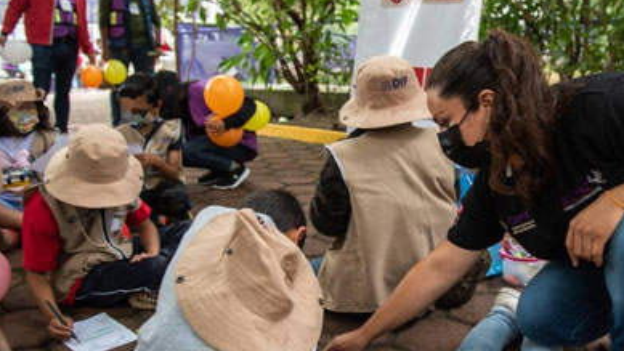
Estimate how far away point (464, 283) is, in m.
2.309
